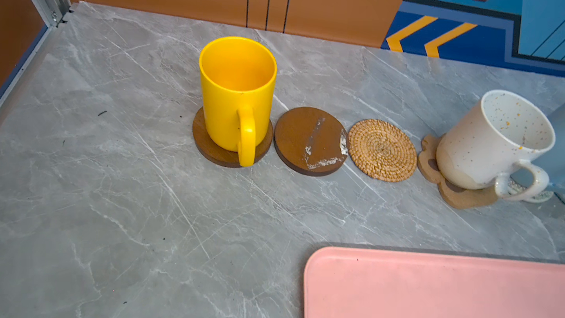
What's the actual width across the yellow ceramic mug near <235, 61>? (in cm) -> 7.3
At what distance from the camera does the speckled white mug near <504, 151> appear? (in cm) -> 30.0
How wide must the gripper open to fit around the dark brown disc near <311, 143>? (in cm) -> 10.7
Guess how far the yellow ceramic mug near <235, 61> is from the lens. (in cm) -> 30.7
